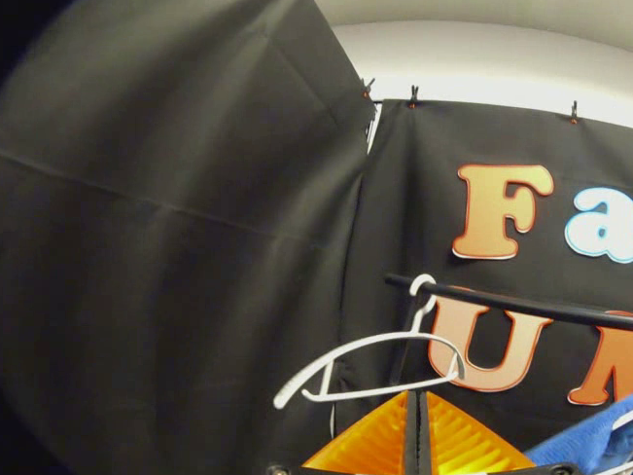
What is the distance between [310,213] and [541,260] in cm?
61.1

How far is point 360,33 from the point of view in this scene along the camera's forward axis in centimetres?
160.8

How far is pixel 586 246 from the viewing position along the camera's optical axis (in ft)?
1.811

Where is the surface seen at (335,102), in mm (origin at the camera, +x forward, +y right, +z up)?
(863, 31, 457)

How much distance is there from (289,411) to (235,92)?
33.52 inches

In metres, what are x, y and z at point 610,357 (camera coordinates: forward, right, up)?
(0.439, 0.670, -0.345)

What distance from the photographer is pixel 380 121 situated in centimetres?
106.3

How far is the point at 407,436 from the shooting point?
87mm

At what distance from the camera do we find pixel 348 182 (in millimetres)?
937

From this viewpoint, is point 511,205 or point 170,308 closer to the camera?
point 170,308

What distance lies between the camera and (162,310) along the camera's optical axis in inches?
18.64

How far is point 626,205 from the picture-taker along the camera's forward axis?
1.660ft

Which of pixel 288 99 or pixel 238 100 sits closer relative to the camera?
pixel 238 100

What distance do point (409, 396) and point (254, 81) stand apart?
0.643m

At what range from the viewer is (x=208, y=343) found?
1.862ft

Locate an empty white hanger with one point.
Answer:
(374, 341)

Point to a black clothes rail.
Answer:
(579, 312)

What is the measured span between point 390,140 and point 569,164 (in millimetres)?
599

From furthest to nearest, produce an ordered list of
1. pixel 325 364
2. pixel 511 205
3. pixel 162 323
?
pixel 511 205 > pixel 162 323 > pixel 325 364
